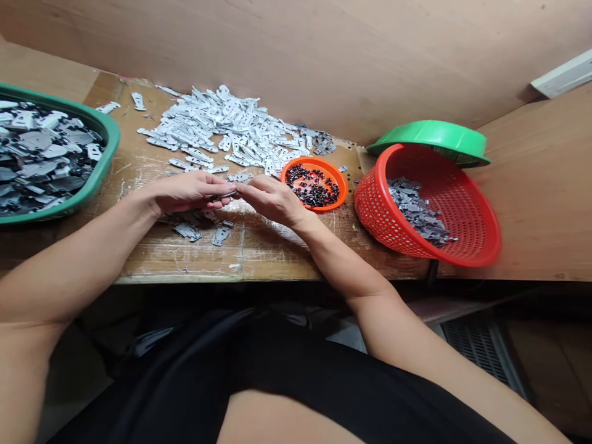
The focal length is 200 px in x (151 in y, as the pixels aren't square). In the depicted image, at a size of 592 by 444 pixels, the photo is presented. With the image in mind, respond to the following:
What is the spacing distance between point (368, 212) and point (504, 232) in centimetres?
38.9

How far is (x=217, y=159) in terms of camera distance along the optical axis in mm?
429

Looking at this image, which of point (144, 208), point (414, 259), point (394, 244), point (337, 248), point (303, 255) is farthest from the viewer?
point (414, 259)

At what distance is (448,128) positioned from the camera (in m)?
0.526

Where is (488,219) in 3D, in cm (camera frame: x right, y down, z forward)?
(52.2, -0.7, 62.6)

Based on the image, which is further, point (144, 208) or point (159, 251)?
point (159, 251)

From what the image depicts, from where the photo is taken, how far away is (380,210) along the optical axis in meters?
0.459

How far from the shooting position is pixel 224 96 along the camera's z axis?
1.451ft

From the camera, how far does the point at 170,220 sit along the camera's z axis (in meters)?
0.333

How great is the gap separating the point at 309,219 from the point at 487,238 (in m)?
0.529

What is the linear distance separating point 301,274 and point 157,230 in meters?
0.302

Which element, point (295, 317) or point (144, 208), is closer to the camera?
point (144, 208)

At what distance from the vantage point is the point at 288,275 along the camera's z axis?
15.95 inches

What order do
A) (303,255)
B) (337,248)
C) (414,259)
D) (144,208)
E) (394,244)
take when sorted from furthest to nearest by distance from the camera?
(414,259)
(394,244)
(303,255)
(337,248)
(144,208)

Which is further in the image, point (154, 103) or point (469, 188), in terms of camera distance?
point (469, 188)

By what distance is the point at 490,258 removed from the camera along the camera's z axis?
50.9 cm

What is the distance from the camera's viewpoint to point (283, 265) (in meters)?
0.407

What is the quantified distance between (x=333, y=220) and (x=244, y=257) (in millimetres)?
263

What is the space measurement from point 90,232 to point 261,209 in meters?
0.238

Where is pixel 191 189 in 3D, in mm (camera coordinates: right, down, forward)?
(-154, -63, 273)

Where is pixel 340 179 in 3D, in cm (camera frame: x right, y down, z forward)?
(11.6, -15.4, 56.3)

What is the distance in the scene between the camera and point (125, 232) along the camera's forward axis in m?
0.245

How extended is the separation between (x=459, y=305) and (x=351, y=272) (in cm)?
54.2
